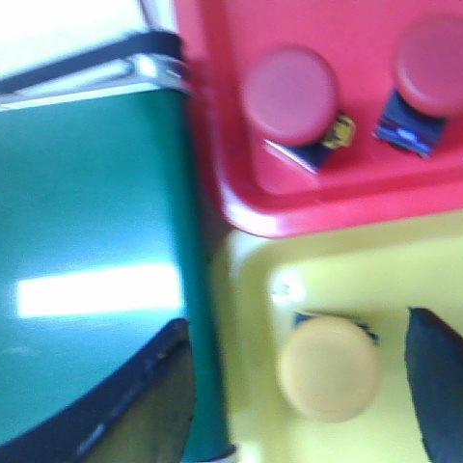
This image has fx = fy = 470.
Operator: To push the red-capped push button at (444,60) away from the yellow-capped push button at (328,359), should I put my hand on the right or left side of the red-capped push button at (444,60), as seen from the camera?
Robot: left
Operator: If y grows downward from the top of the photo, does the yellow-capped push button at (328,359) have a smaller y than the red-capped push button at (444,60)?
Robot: no
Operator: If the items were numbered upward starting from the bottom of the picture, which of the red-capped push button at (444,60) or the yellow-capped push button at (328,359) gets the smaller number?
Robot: the yellow-capped push button
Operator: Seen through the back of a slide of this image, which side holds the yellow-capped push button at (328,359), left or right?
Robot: left
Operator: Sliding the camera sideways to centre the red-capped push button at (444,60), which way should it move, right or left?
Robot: right
